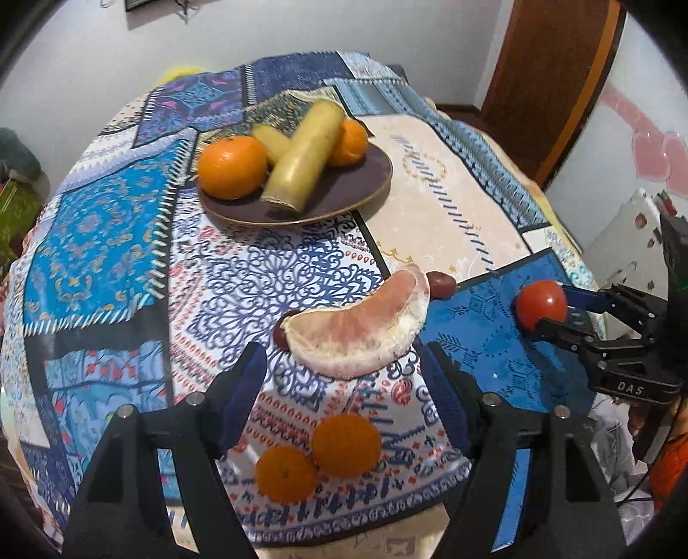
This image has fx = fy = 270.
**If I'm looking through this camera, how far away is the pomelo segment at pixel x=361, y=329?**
Estimated at 6.1 in.

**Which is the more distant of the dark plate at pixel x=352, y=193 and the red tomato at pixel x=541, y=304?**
Probably the dark plate.

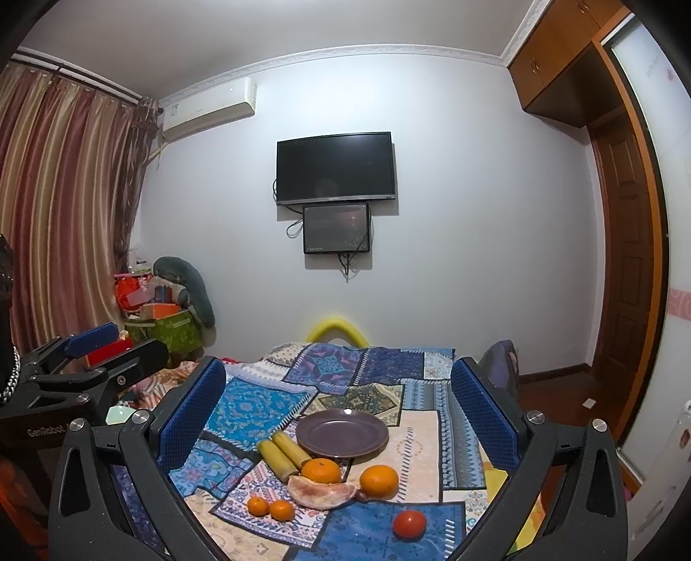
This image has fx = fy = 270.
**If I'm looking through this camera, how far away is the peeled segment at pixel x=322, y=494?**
Estimated at 12.6 in.

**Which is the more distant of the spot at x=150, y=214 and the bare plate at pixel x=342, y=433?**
Probably the spot at x=150, y=214.

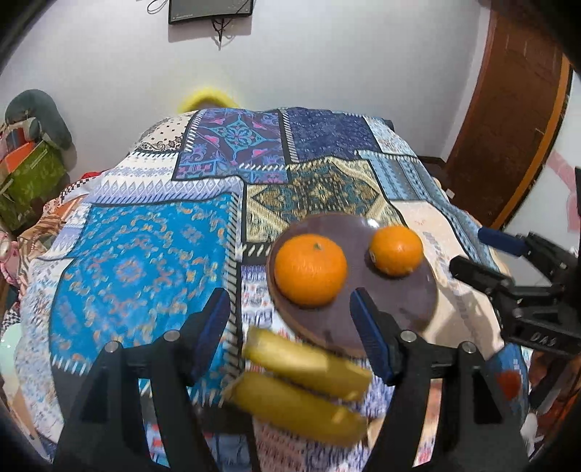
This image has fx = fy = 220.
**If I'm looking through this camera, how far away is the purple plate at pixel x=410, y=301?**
Estimated at 8.3 in.

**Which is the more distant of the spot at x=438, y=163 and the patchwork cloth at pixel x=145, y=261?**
Probably the spot at x=438, y=163.

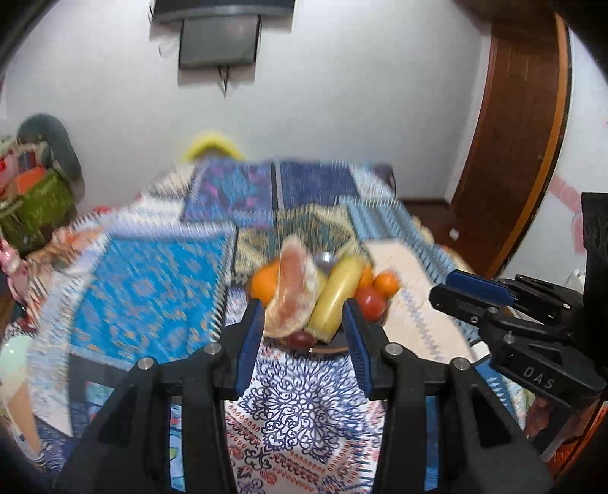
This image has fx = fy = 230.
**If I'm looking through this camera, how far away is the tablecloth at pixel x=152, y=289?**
Estimated at 10.9 in.

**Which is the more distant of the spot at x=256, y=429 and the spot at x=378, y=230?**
Probably the spot at x=378, y=230.

